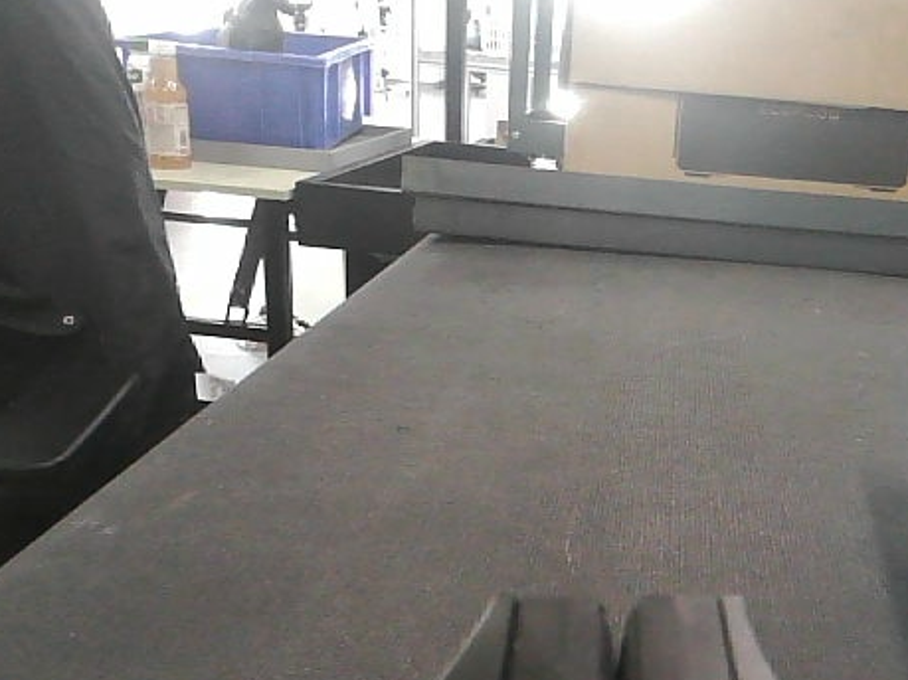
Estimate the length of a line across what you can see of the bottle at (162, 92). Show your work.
Actual size ≈ 17.8 cm
Opposite edges: (156, 41), (172, 169)
Size in the image = sqrt((172 - 156)^2 + (169 - 41)^2) = 129 px
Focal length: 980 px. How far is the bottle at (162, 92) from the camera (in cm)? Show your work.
Depth = focal length * actual size / size in the image = 980 * 17.8 / 129 = 135.2 cm
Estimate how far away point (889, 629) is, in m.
0.398
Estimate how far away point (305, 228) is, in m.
1.341
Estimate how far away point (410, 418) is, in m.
0.575
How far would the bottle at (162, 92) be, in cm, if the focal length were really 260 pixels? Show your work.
Depth = focal length * actual size / size in the image = 260 * 17.8 / 129 = 35.9 cm
